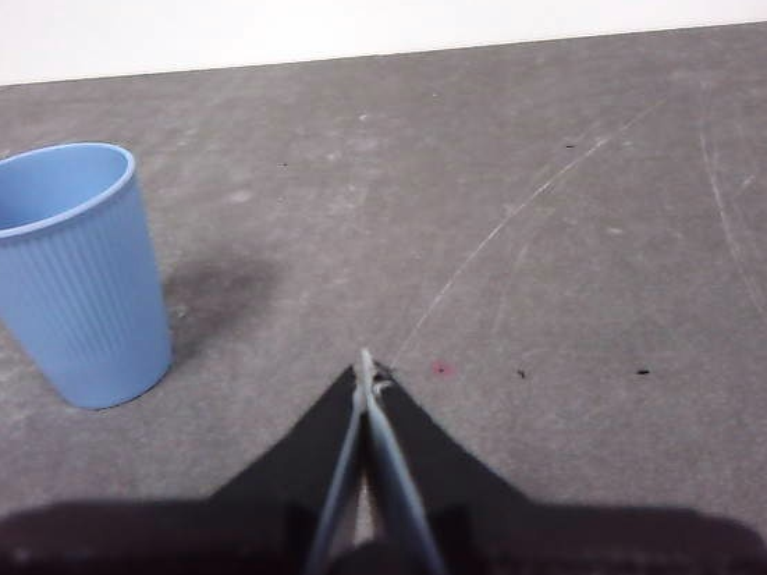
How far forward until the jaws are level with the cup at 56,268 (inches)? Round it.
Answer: 4 inches
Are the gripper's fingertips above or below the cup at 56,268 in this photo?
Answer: below
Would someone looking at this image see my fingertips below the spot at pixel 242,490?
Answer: no
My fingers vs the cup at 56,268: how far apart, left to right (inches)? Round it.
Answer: 5 inches left
